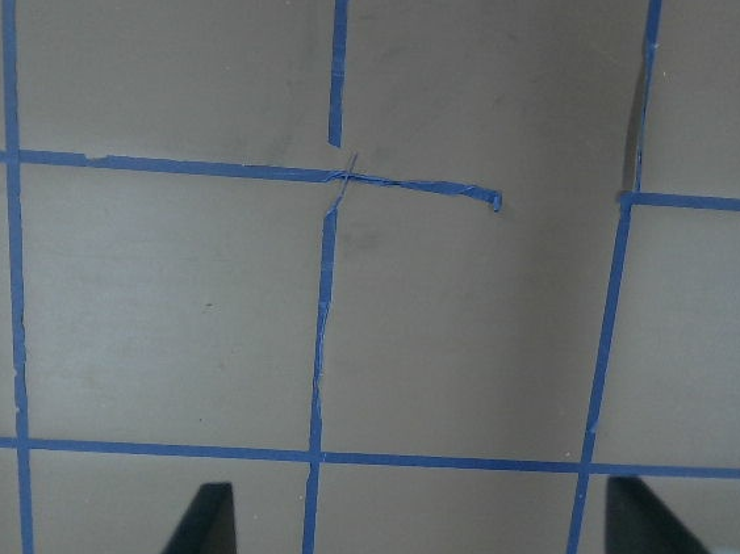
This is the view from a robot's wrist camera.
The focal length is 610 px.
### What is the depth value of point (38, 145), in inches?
18.3 inches

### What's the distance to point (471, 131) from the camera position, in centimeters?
47.6 centimeters

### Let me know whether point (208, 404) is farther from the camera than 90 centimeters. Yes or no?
no

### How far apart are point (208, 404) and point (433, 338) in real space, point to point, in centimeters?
19.7 centimeters

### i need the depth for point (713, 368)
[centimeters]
52.6 centimeters

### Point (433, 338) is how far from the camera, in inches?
20.1 inches

